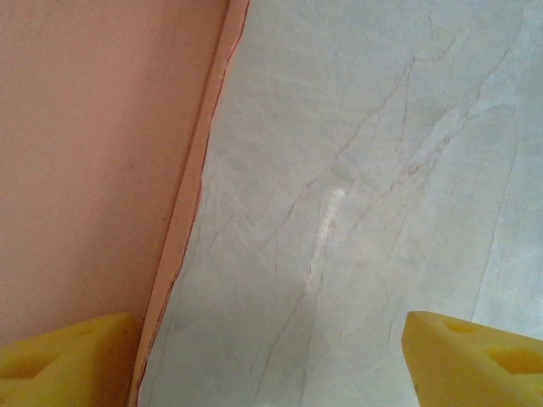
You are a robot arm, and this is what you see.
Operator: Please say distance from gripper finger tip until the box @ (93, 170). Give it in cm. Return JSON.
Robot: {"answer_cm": 6.9}
